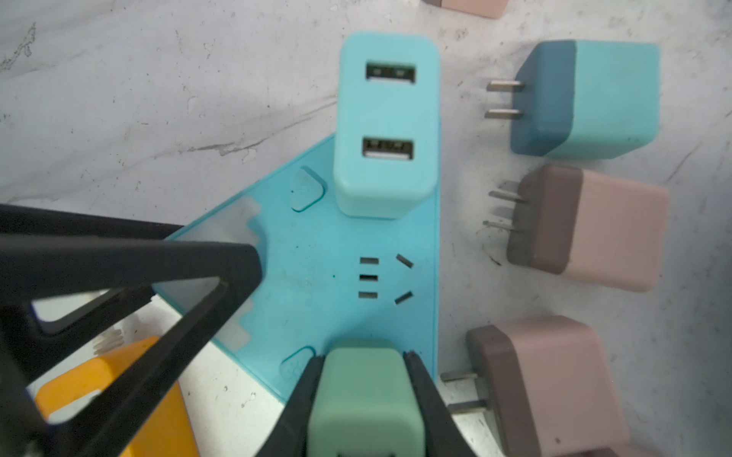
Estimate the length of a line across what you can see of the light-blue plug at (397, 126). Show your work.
Real size ≈ 2.5 cm
Edge pixels: (337, 123), (439, 129)
Size in the image = √((439 − 337)² + (129 − 123)²) = 102 px
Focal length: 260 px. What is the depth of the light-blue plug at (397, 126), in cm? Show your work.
Depth = focal length × real size ÷ size in the image = 260 × 2.5 ÷ 102 = 6.4 cm
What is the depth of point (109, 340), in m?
0.161
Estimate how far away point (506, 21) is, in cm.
13.9
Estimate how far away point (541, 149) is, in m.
0.117
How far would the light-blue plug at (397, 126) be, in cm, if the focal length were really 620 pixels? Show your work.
Depth = focal length × real size ÷ size in the image = 620 × 2.5 ÷ 102 = 15.2 cm
